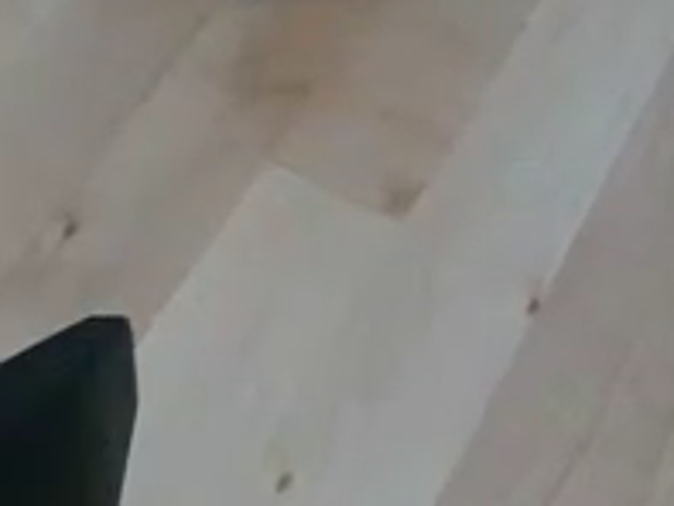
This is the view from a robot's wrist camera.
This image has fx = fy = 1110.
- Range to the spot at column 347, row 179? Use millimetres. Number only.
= 340
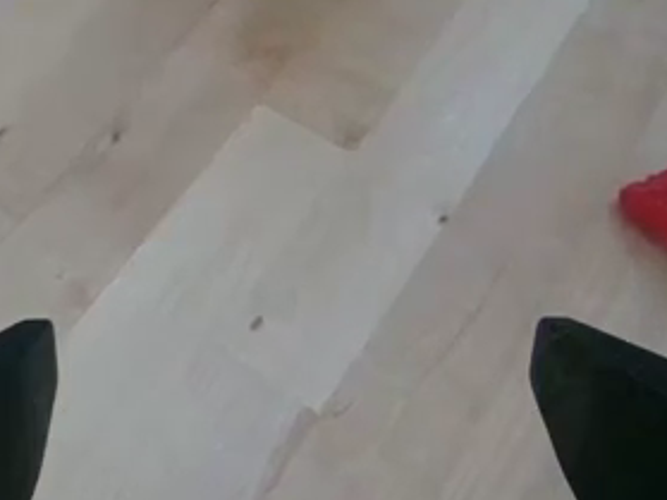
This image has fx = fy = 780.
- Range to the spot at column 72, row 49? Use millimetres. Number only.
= 338
